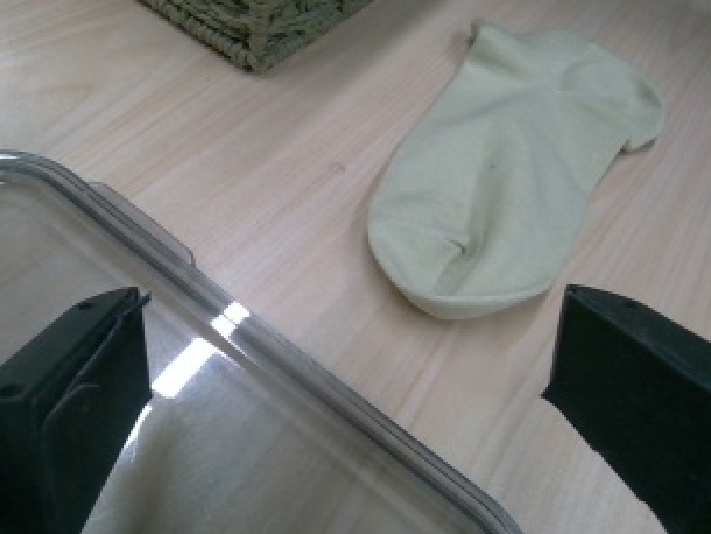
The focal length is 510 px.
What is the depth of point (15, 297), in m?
0.135
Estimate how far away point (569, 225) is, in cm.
18.9
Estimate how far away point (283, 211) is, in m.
0.168
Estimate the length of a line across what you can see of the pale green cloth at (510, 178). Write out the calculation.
Real span ≈ 7.3 cm
Edges: (419, 123), (581, 221)
Span in pixels = sqrt((581 - 419)^2 + (221 - 123)^2) = 189 px
